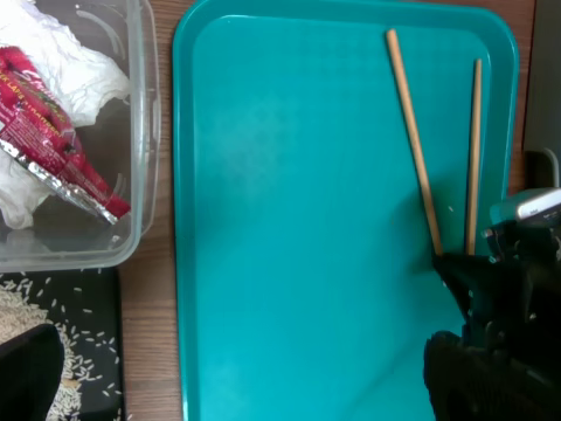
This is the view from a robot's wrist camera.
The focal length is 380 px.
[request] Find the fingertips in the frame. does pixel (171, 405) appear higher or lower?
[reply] lower
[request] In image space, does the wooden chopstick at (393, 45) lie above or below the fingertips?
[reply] above
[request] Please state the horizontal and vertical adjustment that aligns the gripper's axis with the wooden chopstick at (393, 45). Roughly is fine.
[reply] 13 centimeters to the right, then 6 centimeters up
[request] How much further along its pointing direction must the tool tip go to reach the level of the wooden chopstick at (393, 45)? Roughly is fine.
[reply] 28 centimeters
